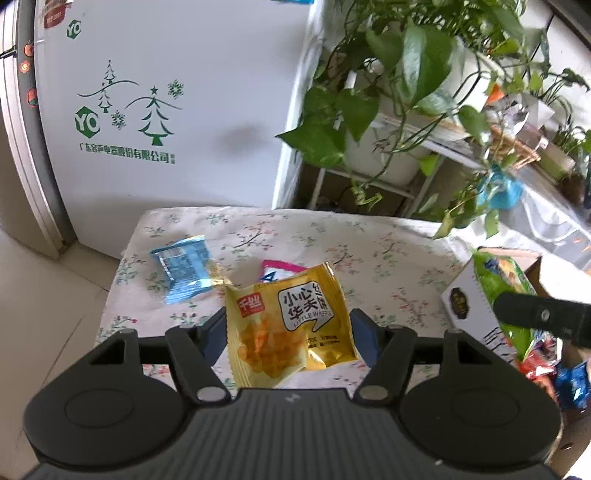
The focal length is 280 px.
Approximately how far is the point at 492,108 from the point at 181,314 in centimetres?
61.1

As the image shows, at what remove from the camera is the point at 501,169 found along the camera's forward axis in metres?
0.35

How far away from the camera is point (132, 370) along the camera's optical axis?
0.06m

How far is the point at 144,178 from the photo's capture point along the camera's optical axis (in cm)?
37.4

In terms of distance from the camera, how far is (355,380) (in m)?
0.22

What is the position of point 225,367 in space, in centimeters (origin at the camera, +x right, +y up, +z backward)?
(-5.6, -10.1, -21.1)

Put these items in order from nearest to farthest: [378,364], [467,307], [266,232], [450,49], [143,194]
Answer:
1. [378,364]
2. [450,49]
3. [467,307]
4. [266,232]
5. [143,194]

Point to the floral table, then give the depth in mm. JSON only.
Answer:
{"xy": [388, 265], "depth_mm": 341}

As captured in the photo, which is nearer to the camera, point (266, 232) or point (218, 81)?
point (218, 81)

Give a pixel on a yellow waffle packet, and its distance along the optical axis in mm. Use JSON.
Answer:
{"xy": [288, 325], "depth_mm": 134}

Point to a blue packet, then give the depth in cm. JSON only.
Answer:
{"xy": [185, 265], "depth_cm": 26.1}

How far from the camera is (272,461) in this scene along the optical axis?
0.04 metres

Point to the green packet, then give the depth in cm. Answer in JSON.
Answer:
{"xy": [499, 281], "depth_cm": 12.3}

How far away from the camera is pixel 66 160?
376 mm

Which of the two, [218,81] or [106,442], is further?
[218,81]

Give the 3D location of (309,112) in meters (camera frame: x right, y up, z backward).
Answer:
(0.023, 0.180, -0.335)

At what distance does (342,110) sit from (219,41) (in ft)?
0.53

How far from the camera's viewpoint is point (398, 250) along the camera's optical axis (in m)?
0.37

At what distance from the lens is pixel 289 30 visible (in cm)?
21.1

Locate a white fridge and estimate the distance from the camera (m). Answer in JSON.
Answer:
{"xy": [166, 110], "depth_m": 0.292}

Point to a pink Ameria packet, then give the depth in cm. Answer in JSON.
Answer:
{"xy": [277, 270], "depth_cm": 28.6}

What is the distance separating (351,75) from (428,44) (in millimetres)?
168

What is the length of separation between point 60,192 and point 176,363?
2.085 feet
